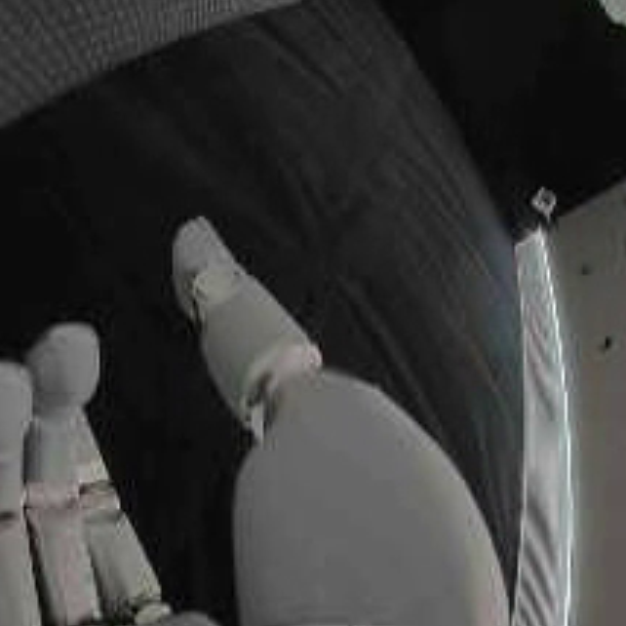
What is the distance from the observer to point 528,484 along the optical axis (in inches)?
71.68

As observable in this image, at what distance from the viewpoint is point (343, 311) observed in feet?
3.114

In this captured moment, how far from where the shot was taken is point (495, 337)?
1.862 meters

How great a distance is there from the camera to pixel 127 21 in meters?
0.262

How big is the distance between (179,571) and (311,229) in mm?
681

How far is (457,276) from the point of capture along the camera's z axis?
1642 mm

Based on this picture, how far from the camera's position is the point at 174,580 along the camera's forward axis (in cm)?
46.7

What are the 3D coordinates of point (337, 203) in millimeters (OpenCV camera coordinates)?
(73, -237, 1091)

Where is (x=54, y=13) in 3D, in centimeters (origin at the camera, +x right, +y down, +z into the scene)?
(-13.7, -15.2, 17.9)

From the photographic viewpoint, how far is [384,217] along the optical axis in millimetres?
1278

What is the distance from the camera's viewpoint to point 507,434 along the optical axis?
1.693 m

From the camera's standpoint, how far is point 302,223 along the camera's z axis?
0.942 metres

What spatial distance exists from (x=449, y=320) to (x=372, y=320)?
526 millimetres

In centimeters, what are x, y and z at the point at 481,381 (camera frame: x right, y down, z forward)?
(67.6, 19.3, 154.8)
